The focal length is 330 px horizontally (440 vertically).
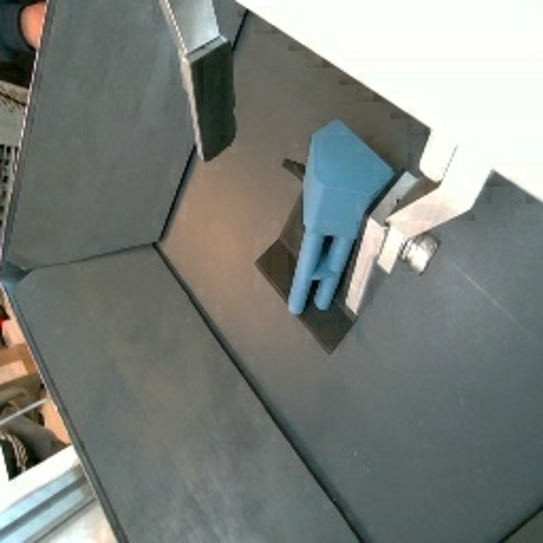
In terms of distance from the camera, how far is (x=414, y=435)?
1.160 feet

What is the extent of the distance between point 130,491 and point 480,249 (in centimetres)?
44.2

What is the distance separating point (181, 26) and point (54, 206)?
458 mm

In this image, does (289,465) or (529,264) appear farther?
(289,465)

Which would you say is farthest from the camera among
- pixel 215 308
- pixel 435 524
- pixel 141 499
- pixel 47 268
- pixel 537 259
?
pixel 47 268

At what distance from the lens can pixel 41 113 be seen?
442 millimetres

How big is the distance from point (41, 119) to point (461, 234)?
1.725 ft

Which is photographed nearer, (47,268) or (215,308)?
(215,308)

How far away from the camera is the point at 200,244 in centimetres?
49.2

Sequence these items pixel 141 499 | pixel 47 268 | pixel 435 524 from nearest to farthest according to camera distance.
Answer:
pixel 435 524 → pixel 141 499 → pixel 47 268

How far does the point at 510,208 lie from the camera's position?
297mm

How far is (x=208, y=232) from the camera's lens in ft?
1.583

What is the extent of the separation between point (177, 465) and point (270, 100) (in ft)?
1.197

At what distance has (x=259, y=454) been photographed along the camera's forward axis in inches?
16.50

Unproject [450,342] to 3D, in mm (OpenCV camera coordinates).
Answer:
(186, 53, 329)

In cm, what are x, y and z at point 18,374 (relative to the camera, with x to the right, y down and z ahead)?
(-148.2, 46.3, 196.4)

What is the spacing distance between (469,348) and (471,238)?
0.265ft

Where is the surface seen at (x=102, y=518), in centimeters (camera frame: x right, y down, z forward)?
(-22.8, 26.0, 46.0)

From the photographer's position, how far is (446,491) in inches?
13.41

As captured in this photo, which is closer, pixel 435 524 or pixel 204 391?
pixel 435 524

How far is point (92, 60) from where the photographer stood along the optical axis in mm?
424

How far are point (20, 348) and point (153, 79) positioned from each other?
85.86 inches

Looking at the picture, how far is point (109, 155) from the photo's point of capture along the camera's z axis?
1.548ft
